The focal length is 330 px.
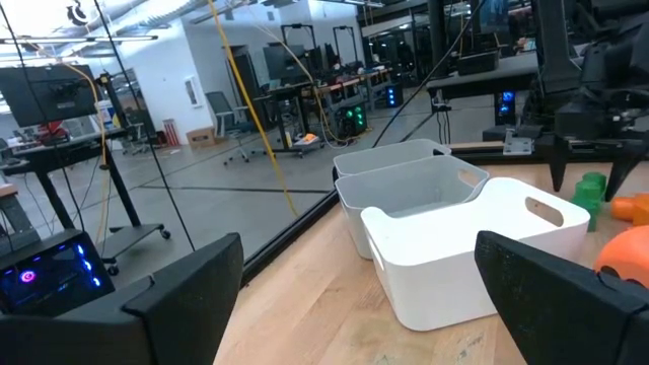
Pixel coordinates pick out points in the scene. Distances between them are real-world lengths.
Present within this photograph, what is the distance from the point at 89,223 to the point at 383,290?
3.67m

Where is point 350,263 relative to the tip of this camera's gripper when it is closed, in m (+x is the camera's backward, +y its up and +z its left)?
(-0.331, -0.085, -0.021)

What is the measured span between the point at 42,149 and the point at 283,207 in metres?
1.74

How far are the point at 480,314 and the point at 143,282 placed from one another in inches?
12.35

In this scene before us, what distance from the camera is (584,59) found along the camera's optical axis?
431mm

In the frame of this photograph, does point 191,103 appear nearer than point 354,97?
No

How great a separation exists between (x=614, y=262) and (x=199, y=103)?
5.90 meters

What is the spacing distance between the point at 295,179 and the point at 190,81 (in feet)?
10.24

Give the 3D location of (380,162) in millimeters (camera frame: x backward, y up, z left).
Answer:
(-664, 46, -108)

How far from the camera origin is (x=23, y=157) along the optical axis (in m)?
2.22

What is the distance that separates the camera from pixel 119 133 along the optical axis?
2.32m

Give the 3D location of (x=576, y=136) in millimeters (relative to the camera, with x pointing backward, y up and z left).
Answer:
(-418, 63, -321)

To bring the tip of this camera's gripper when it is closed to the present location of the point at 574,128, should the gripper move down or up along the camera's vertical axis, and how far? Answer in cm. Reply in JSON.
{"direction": "up", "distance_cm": 9.2}

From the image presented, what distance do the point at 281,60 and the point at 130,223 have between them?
2.60 meters

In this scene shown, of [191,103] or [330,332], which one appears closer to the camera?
[330,332]

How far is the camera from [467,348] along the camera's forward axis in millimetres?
281

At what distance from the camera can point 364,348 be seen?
30.4cm

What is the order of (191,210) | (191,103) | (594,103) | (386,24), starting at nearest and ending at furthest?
1. (594,103)
2. (191,210)
3. (386,24)
4. (191,103)

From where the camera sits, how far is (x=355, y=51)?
468.0cm

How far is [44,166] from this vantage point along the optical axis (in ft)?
7.31

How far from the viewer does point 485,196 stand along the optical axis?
380 mm

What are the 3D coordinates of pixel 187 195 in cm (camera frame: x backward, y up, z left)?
(-372.8, -10.8, 159.2)

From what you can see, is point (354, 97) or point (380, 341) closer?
point (380, 341)

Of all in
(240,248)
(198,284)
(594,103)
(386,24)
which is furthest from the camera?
(386,24)

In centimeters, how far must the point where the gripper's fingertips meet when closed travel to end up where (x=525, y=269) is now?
4.8

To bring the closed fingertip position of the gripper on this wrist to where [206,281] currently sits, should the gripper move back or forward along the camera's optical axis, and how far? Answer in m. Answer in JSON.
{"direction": "back", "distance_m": 0.029}

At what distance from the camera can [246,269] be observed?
0.45 m
